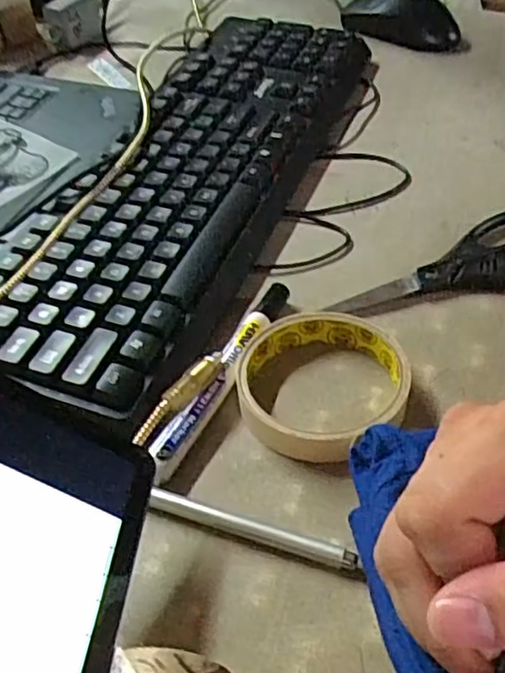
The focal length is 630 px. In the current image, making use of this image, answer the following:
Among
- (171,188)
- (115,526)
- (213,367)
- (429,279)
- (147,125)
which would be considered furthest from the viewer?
(147,125)

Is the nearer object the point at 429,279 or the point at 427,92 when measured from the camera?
the point at 429,279

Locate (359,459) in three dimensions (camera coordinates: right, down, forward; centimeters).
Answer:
(4.6, 5.3, 26.6)

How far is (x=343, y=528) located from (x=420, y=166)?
308 millimetres

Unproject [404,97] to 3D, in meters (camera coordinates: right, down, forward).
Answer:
(0.128, -0.200, 0.549)

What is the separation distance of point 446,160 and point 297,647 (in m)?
0.376

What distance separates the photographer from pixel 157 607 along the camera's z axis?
0.248 metres

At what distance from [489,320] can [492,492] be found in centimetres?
21.7

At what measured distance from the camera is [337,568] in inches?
9.94

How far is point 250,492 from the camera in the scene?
285 mm

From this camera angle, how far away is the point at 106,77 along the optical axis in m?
0.600

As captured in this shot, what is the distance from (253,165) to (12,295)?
184 mm

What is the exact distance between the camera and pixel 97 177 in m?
0.419

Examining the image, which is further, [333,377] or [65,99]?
[65,99]

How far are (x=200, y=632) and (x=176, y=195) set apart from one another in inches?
10.54

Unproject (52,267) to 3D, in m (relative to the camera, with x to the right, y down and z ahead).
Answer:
(-0.113, -0.038, 0.361)

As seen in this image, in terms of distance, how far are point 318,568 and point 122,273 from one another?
0.194 meters

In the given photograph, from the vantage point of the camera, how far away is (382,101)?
547 millimetres

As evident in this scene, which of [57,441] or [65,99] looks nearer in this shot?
[57,441]

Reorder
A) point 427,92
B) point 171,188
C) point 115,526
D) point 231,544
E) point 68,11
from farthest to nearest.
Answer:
point 68,11 > point 427,92 > point 171,188 > point 231,544 > point 115,526

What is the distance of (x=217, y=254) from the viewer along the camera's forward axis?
0.385 m

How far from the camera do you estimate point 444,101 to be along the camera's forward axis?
54.3 cm

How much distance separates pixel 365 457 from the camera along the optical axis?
26.4 centimetres
